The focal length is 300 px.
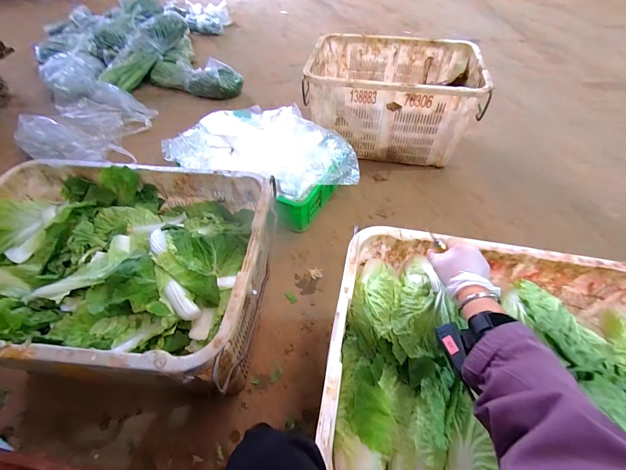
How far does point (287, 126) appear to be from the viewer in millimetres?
1169

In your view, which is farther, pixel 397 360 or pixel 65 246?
pixel 65 246

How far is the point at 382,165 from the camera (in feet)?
4.35

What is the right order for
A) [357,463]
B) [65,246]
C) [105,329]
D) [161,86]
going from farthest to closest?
1. [161,86]
2. [65,246]
3. [105,329]
4. [357,463]

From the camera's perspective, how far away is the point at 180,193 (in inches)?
31.70

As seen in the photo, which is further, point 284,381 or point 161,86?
point 161,86

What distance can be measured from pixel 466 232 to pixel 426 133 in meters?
0.42

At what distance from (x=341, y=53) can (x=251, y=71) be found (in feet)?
2.50

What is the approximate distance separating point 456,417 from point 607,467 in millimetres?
259

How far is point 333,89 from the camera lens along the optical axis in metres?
1.11

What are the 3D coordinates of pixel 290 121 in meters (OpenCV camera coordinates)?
(-0.091, -0.449, 1.179)

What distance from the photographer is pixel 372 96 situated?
109.8cm

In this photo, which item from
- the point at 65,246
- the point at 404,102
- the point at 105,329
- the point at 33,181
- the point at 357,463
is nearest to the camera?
the point at 357,463

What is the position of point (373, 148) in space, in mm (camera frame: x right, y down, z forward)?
(261, -372, 1274)

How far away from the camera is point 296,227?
1.06 meters

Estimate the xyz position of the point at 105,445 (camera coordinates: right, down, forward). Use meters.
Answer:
(-0.482, 0.487, 0.689)

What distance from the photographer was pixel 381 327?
49.5 cm

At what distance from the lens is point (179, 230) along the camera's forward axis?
0.67m

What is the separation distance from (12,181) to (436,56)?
159.3 centimetres

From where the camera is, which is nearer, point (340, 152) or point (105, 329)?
point (105, 329)

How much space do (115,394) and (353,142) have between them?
1.16 m

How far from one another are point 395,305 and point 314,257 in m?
0.51

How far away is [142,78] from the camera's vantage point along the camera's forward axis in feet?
6.11
